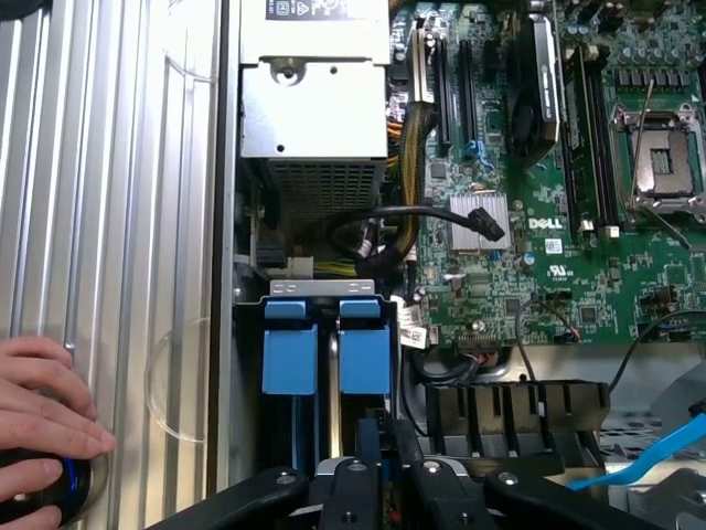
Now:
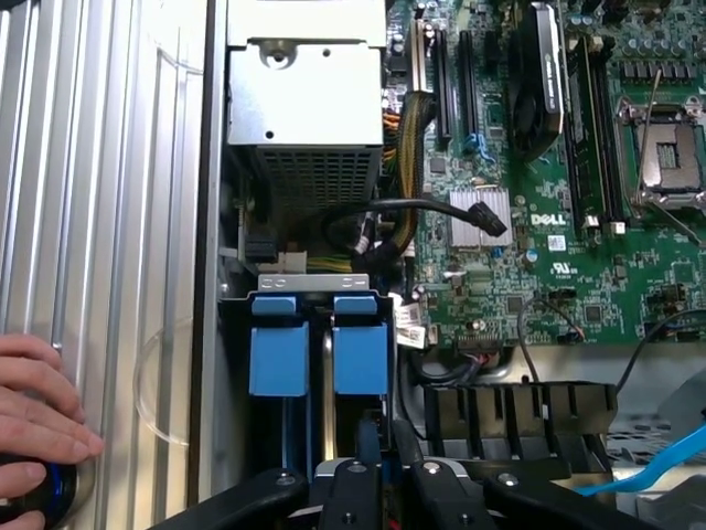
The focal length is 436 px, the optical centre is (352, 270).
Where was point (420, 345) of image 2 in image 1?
[422, 345]
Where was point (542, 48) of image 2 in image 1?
[538, 59]
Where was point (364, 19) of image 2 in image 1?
[370, 38]
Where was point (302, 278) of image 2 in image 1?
[311, 284]
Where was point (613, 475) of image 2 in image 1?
[606, 469]
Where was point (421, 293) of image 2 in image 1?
[423, 295]
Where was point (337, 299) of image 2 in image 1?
[342, 303]
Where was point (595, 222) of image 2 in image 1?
[590, 226]
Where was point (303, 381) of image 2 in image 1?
[313, 381]
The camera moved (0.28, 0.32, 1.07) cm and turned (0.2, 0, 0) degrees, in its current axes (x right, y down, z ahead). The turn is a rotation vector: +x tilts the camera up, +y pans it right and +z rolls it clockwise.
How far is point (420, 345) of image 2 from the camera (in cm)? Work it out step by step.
Same point in image 1: (422, 345)
Lens distortion: small
With the camera's turn undone = (422, 345) rotated by (-0.2, 0, 0) degrees = (422, 347)
Disparity in x = 422 - 420 = 2 px, too small to triangulate
Depth by eye ≈ 25.3 cm
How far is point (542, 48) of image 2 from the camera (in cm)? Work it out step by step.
Same point in image 1: (538, 59)
Lens distortion: small
With the camera's turn undone = (538, 59) rotated by (-0.2, 0, 0) degrees = (538, 61)
Disparity in y = 61 - 48 = 13 px
Pixels from centre = 61 - 270 = -209 px
Depth = (focal length * move down - pixels from centre * move ahead) / disparity = (436 * 0.32 - (-209) * 1.07) / 13 = (139.52 - (-223.63)) / 13 = 363.15 / 13 = 27.9 cm
